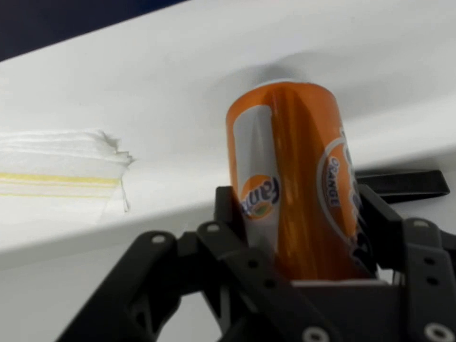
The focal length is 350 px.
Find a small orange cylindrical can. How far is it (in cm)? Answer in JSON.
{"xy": [296, 156], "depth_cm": 13.9}
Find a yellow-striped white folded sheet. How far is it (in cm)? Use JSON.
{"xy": [21, 190], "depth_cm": 26.0}
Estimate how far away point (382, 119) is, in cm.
25.5
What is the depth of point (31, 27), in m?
0.152
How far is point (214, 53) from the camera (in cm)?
16.4
